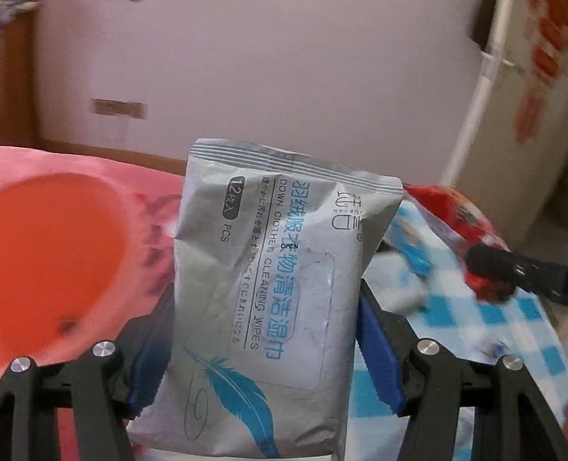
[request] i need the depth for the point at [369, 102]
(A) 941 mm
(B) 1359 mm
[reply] B
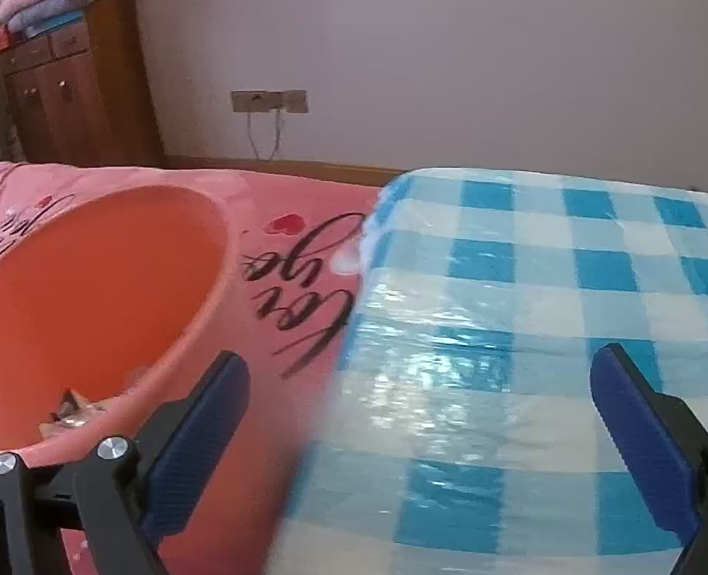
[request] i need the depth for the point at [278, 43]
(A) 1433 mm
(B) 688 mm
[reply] A
